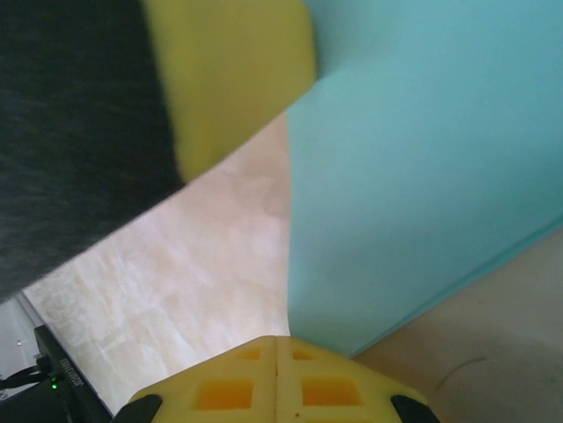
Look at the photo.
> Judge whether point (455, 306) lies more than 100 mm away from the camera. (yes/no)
no
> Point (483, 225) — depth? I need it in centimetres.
6.0
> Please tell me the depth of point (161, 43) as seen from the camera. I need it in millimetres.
38
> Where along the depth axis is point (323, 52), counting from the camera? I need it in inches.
2.9
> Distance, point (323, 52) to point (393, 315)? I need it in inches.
2.2
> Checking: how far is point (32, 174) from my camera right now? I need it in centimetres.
3.6
